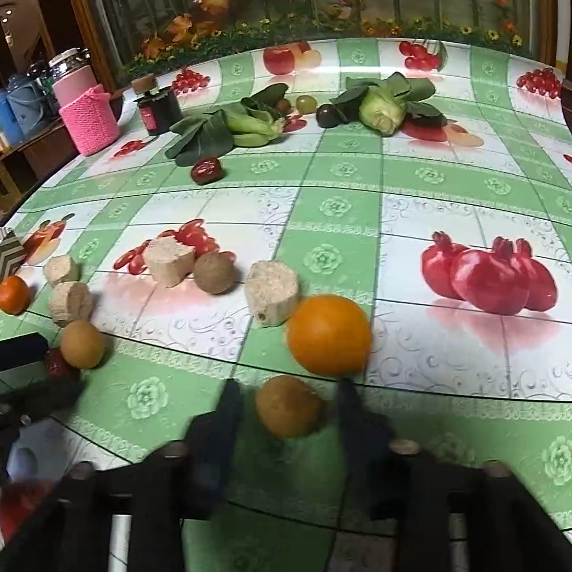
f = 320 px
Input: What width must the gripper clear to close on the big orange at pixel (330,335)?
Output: It's about 3 cm across.
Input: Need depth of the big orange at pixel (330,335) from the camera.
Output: It's 12 cm away.
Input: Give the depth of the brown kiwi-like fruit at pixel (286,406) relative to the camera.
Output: I'd say 11 cm.
